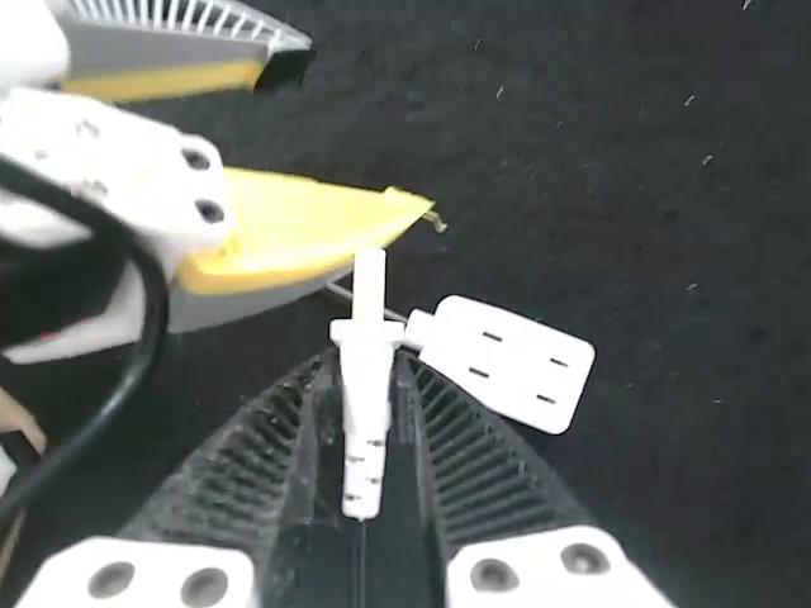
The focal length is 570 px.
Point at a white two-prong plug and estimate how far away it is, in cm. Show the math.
Pixel: (368, 338)
Edges: (367, 250), (367, 518)
Span in pixels = 518 - 250 = 268 px
Real span ≈ 5.6 cm
Depth = focal length * real span / span in pixels = 570 * 5.6 / 268 = 11.9 cm
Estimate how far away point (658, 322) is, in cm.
19.5
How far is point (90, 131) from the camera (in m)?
0.079
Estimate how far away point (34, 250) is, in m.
0.078
